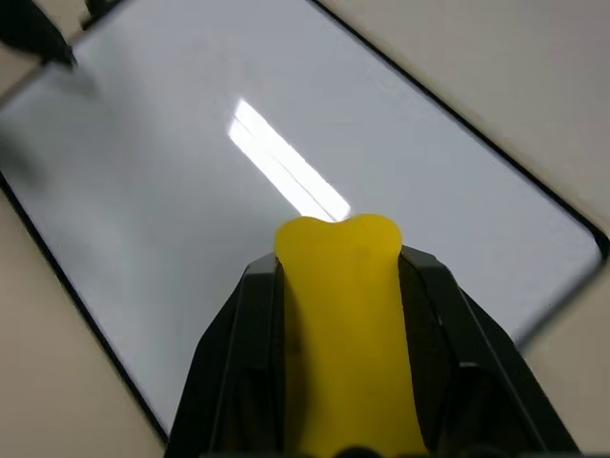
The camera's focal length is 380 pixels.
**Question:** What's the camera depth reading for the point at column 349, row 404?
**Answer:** roughly 8.1 cm

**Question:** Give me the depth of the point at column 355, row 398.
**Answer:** roughly 8.1 cm

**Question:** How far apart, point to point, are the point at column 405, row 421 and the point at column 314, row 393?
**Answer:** roughly 2.0 cm

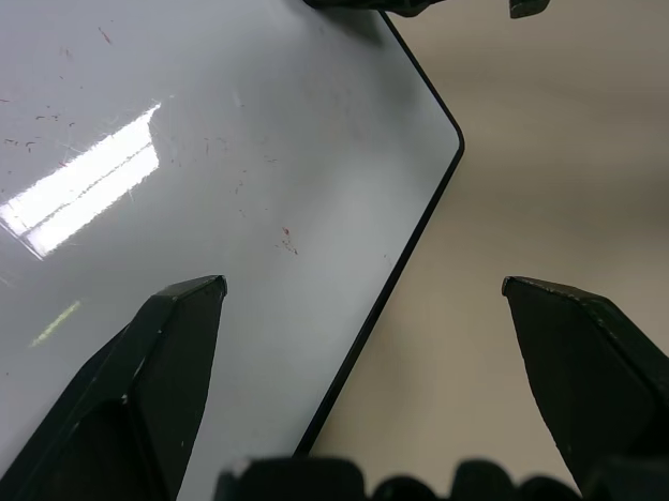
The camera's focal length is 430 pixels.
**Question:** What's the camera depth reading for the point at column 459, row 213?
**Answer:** roughly 21.5 cm

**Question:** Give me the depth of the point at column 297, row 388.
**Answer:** roughly 13.4 cm

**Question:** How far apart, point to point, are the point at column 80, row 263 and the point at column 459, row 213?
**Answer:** roughly 16.9 cm

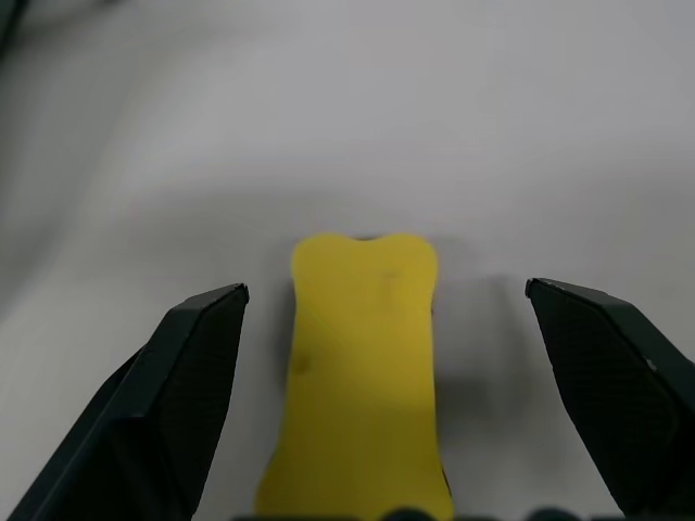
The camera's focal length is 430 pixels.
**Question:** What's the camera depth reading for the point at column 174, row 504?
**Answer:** roughly 6.6 cm

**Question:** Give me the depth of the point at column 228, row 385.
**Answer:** roughly 8.4 cm

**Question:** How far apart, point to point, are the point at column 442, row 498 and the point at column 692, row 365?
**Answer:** roughly 4.8 cm

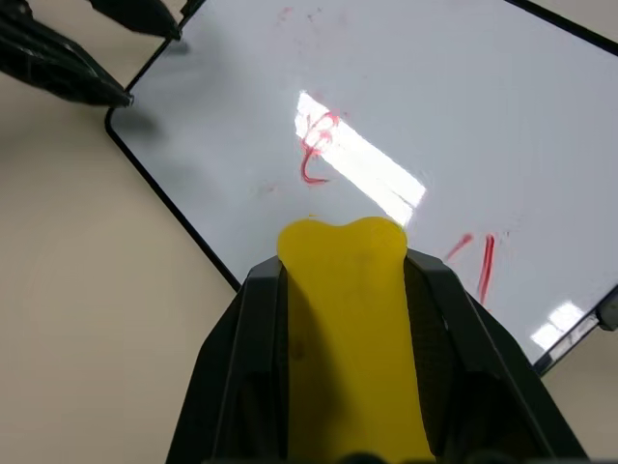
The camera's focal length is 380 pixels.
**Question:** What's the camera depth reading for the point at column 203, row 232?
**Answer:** roughly 21.4 cm

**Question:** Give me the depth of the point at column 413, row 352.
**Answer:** roughly 8.6 cm

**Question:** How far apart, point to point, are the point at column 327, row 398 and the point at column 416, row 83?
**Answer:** roughly 16.1 cm

